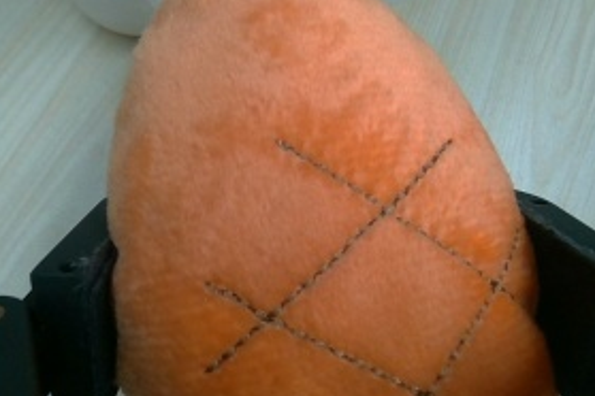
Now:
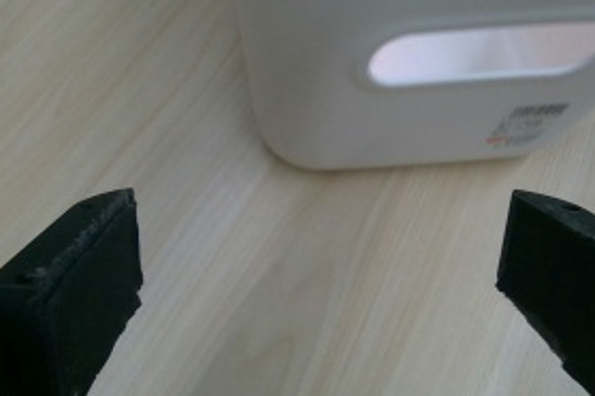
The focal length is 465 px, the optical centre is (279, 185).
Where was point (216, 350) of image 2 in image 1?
[25, 243]
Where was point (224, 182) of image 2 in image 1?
[36, 56]
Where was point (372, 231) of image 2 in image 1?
hidden
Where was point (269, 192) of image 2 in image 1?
[90, 66]
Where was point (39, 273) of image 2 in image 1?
on the gripper
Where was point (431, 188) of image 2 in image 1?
hidden
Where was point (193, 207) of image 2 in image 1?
out of view
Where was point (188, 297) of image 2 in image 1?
out of view
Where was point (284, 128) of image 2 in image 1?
out of view
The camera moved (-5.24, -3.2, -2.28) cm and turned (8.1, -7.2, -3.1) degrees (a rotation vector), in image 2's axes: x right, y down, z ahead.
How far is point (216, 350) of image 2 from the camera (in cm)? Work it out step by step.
Same point in image 1: (25, 243)
Lens distortion: small
Corrected for the turn = (25, 243) rotated by (-8.1, 7.2, 3.1) degrees = (87, 294)
Disparity in x = 87 - 216 = -129 px
Pixels from centre = 87 - 279 = -192 px
Depth = (focal length · move right - pixels from centre · move ahead) / disparity = (465 · (-5.24) - (-192) · (-2.28)) / (-129) = (-2436.6 - 437.76) / (-129) = -2874.36 / (-129) = 22.3 cm
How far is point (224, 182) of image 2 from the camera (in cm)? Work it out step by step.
Same point in image 1: (36, 56)
Lens distortion: small
Corrected for the turn = (36, 56) rotated by (-8.1, 7.2, 3.1) degrees = (117, 119)
Disparity in x = 117 - 224 = -107 px
Pixels from centre = 117 - 279 = -162 px
Depth = (focal length · move right - pixels from centre · move ahead) / disparity = (465 · (-5.24) - (-162) · (-2.28)) / (-107) = (-2436.6 - 369.36) / (-107) = -2805.96 / (-107) = 26.2 cm
